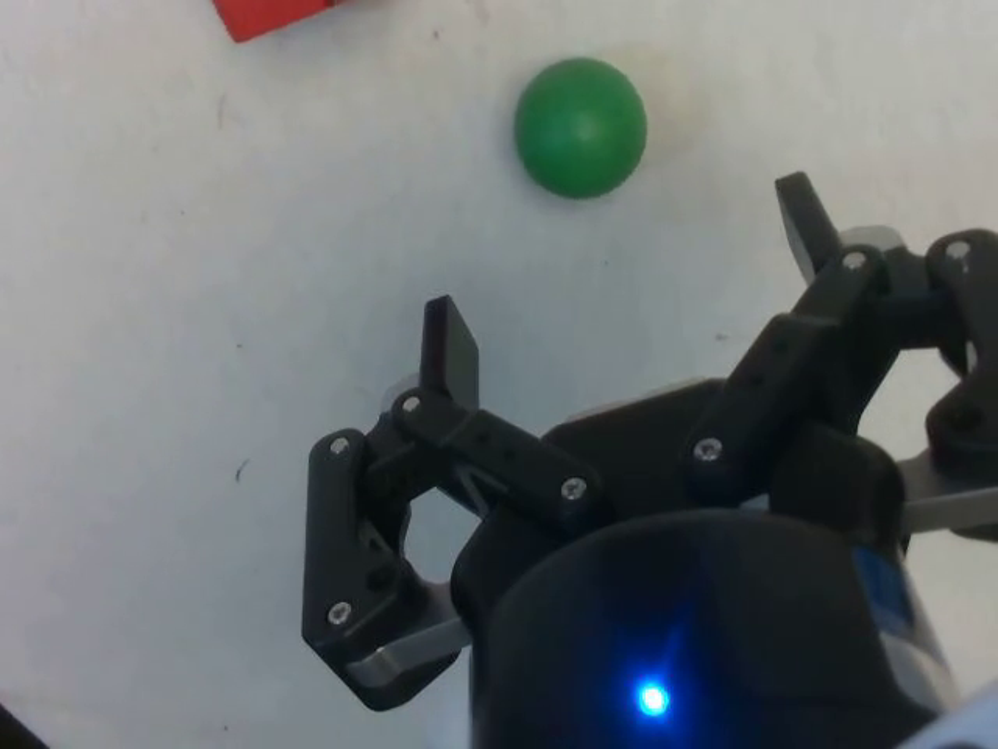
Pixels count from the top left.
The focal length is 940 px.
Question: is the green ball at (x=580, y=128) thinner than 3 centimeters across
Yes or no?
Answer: No

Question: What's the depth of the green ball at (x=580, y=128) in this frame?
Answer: 12 inches

